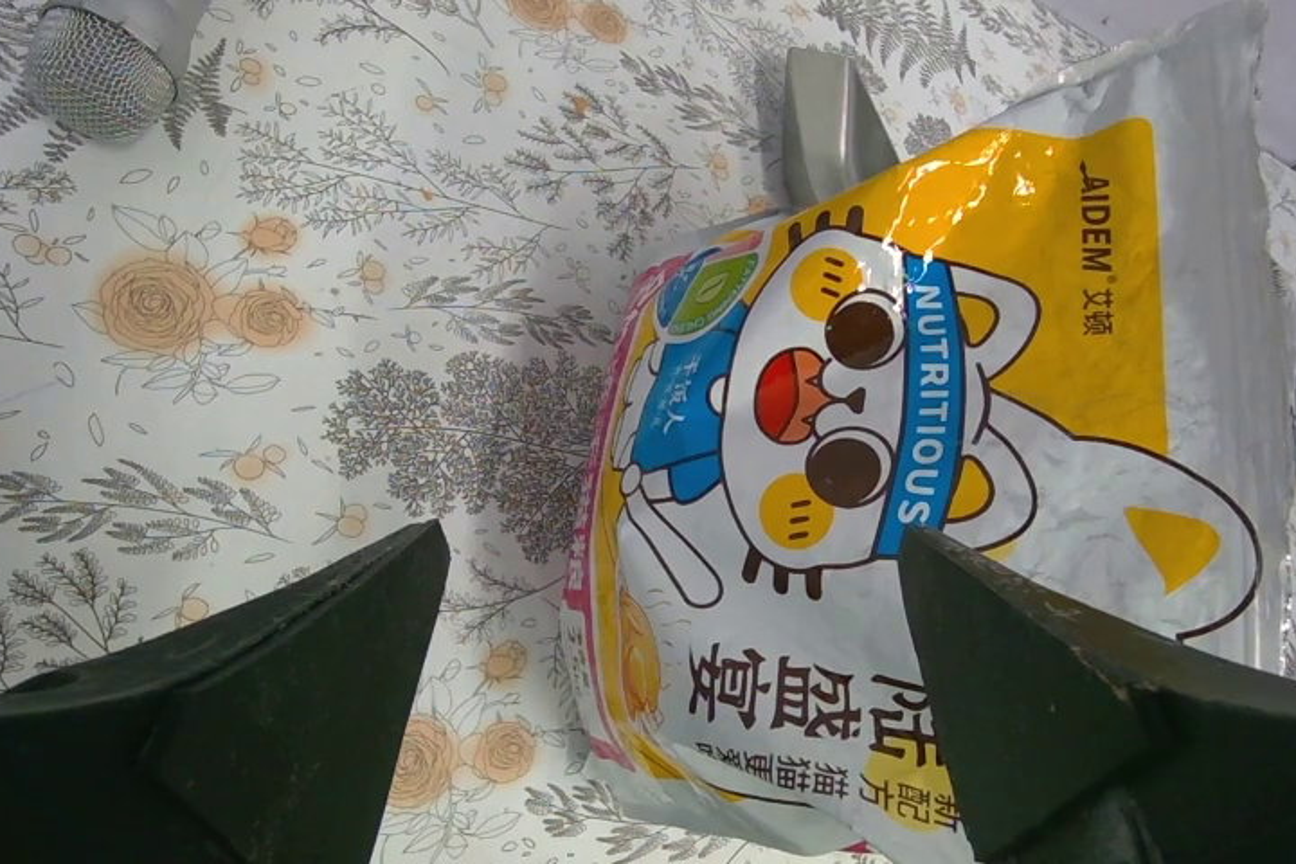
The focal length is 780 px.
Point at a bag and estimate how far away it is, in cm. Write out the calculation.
Location: (976, 355)
Opposite edges: (587, 481), (1291, 415)
Size in the image = sqrt((1291 - 587)**2 + (481 - 415)**2) = 707 px
Actual size ~ 21.8 cm
Depth = focal length * actual size / size in the image = 780 * 21.8 / 707 = 24.1 cm
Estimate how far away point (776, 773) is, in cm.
23.2
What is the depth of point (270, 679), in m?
0.086
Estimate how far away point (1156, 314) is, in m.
0.217
